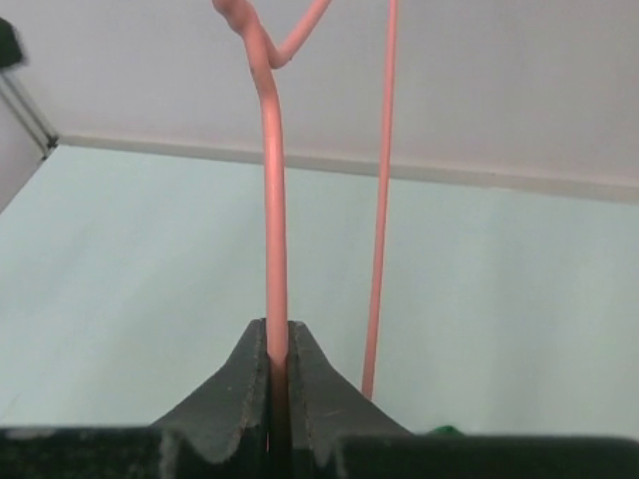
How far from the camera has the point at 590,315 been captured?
506 mm

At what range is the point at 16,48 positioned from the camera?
17.4cm

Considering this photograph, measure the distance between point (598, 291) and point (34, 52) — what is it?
0.786 metres

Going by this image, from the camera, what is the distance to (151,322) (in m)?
0.609

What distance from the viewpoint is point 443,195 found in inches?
25.19

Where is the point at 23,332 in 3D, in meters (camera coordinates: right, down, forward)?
(-0.360, 0.113, 0.642)

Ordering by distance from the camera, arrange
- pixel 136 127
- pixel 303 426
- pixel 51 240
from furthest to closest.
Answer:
pixel 136 127
pixel 51 240
pixel 303 426

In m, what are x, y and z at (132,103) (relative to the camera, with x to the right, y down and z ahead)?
(-0.273, -0.197, 0.799)

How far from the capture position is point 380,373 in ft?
1.671

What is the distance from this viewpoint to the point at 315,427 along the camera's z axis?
0.080m

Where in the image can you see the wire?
[276,185]

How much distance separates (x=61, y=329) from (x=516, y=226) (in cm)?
52.5

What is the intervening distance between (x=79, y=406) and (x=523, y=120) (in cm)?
54.9

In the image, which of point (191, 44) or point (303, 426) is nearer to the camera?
point (303, 426)

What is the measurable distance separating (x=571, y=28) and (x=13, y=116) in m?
0.822

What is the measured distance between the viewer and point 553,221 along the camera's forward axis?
1.912 ft

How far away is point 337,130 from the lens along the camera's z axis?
69.1 centimetres

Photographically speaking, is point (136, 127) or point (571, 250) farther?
point (136, 127)
